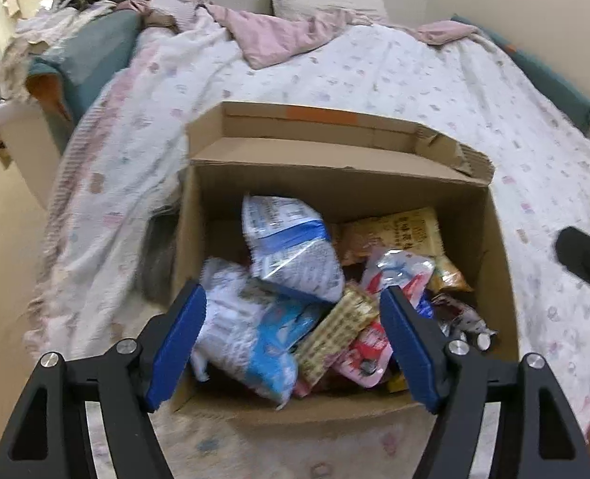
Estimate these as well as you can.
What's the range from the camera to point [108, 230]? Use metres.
0.303 m
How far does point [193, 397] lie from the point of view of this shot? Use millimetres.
180 mm
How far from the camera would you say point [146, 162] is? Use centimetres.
36.0 cm
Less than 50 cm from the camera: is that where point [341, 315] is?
yes
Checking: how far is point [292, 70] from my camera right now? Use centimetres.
58.8 cm
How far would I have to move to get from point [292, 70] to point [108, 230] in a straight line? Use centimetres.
52.5 cm
